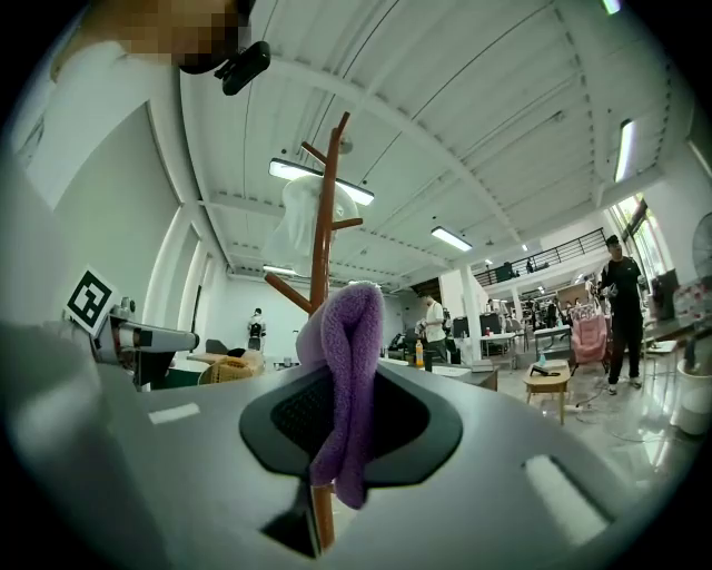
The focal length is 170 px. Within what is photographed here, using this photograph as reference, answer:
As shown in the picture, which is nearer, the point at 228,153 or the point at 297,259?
the point at 297,259

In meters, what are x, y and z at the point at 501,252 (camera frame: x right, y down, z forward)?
(3.154, -0.598, 2.966)

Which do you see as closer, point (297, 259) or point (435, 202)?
point (297, 259)

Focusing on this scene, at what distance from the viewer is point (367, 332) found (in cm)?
8.8

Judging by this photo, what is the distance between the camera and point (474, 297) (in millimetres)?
3514

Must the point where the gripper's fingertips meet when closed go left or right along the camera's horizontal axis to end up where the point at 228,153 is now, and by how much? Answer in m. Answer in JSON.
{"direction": "left", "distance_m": 1.428}

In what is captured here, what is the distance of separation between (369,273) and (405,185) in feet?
10.253

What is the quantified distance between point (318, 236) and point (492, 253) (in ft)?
13.797

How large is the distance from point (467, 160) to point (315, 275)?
2.268 metres

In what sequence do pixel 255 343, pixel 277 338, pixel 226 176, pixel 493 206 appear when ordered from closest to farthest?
1. pixel 226 176
2. pixel 493 206
3. pixel 255 343
4. pixel 277 338

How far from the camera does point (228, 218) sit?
7.973ft

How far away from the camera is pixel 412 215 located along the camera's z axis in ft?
8.334

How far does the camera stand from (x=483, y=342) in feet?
10.581

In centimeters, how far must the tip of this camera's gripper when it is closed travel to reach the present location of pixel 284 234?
35.0

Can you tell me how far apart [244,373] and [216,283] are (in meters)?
2.434

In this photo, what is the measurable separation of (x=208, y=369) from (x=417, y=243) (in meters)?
4.046

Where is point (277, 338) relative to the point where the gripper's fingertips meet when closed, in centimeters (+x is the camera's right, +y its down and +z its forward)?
(-206.2, 151.1, 394.8)

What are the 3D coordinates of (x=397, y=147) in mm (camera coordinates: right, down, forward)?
(431, -1373, 1457)

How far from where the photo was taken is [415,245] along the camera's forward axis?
3475 millimetres

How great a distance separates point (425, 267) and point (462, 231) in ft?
5.647

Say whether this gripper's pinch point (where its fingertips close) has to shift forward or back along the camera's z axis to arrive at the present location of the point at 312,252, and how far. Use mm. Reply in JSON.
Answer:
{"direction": "forward", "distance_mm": 207}

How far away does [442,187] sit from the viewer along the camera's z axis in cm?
191.8

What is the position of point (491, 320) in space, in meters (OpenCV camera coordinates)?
(3.153, 0.946, 3.254)

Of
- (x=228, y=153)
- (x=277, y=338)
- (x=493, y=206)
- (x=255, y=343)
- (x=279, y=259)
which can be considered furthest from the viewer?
(x=277, y=338)

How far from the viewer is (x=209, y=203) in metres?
1.807

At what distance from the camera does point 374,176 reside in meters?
1.845
